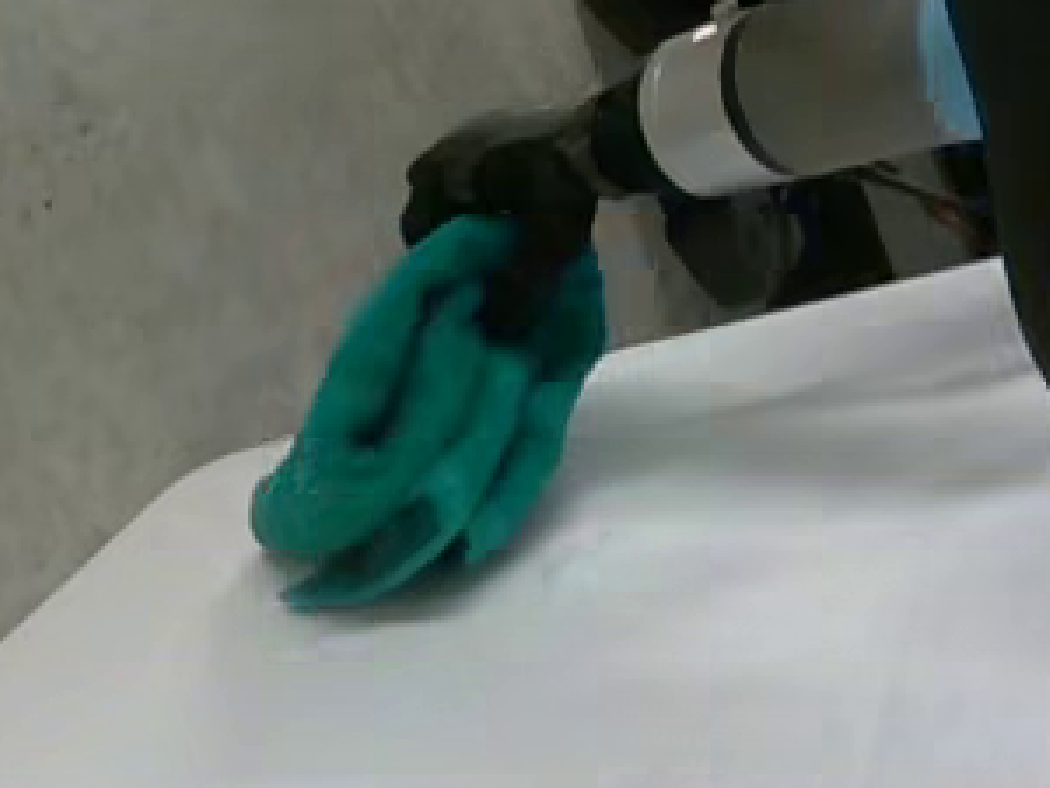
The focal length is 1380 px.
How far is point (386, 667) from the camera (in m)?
0.56
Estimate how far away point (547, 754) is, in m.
0.45
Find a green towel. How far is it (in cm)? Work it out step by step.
Pixel: (425, 453)
Edge pixels: (331, 367), (541, 485)
Size in pixels = √((541 - 331)² + (485 - 367)²) = 241 px
Physical size ≈ 10.6 cm
Depth = focal length · physical size / size in pixels = 1380 · 10.6 / 241 = 60.7 cm
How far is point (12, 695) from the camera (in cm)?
71.9
